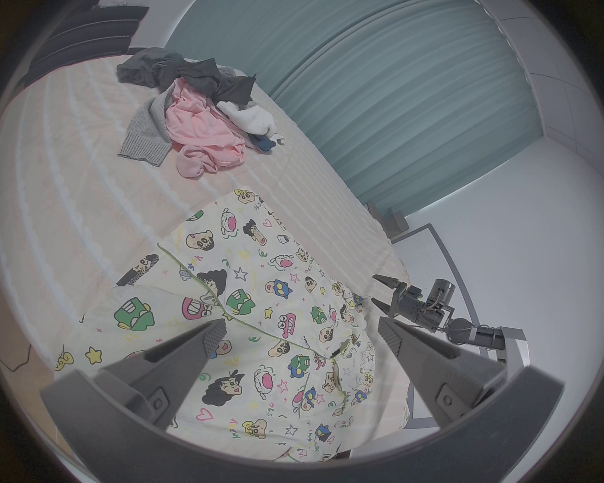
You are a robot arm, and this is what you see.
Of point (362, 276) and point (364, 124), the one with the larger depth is point (364, 124).
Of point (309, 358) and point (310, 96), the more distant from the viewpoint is point (310, 96).
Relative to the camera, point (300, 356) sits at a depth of 28 cm.
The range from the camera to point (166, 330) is 15 cm.
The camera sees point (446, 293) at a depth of 29 cm.
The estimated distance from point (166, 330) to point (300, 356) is 24 cm.
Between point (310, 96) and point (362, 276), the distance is 142 cm.
